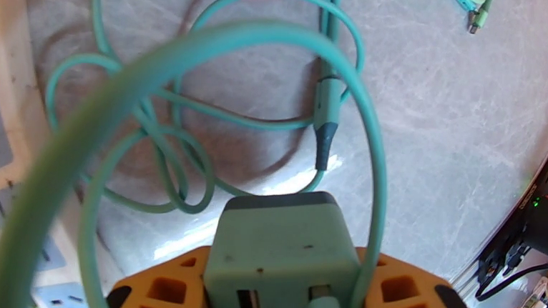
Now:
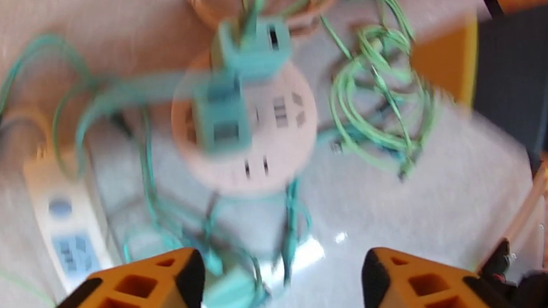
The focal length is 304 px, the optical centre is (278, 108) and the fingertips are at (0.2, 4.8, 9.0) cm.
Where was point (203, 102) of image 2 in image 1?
out of view
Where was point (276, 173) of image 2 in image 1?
out of view
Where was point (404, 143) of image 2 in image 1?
out of view
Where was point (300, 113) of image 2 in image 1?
out of view
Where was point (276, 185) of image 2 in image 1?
out of view
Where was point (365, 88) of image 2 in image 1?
out of view
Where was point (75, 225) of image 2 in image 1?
out of view
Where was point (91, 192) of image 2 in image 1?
[8, 26]
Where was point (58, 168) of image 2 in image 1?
out of view
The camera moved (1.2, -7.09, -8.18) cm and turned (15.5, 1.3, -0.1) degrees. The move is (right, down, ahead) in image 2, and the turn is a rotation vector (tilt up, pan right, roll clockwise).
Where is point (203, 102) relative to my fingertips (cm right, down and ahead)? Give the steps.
In image 1: out of view, so can't triangulate
Estimated depth ≈ 14.5 cm
Right of the camera = (x - centre x) · depth / focal length = (203 - 278) · 14.5 / 304 = -3.6 cm
Down from the camera = (y - centre y) · depth / focal length = (102 - 108) · 14.5 / 304 = -0.3 cm
From the fingertips = (right, down, depth) - fingertips = (-3.6, -0.3, 14.5) - (0.2, 4.8, 9.0) = (-3.8, -5.1, 5.5) cm
Would the fingertips close on that exact spot? no
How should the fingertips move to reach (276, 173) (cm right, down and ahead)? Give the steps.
In image 1: out of view, so can't triangulate
Estimated depth ≈ 19.6 cm
Right of the camera = (x - centre x) · depth / focal length = (276 - 278) · 19.6 / 304 = -0.1 cm
Down from the camera = (y - centre y) · depth / focal length = (173 - 108) · 19.6 / 304 = 4.2 cm
From the fingertips = (right, down, depth) - fingertips = (-0.1, 4.2, 19.6) - (0.2, 4.8, 9.0) = (-0.3, -0.6, 10.6) cm
Would the fingertips close on that exact spot? no
